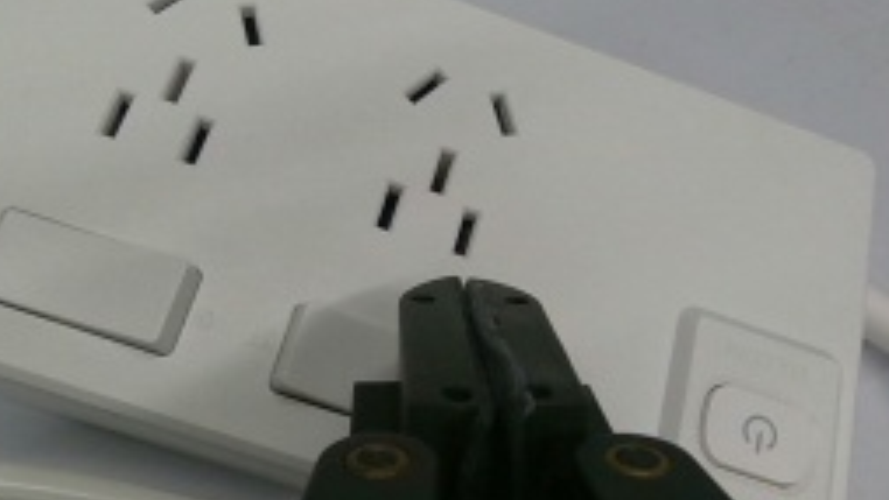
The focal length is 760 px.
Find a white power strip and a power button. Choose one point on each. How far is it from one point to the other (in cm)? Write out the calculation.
White power strip: at (71, 152), depth ≈ 11.3 cm
Power button: at (757, 428), depth ≈ 11.6 cm
Gap in the image plane ≈ 11.2 cm
Depth gap = 11.6 - 11.3 = 0.3 cm
Distance = √(gap in the image plane² + depth gap²) = √(11.2² + 0.3²) = 11.2 cm
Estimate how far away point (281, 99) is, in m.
0.121
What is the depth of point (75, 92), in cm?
11.6
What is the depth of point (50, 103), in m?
0.115
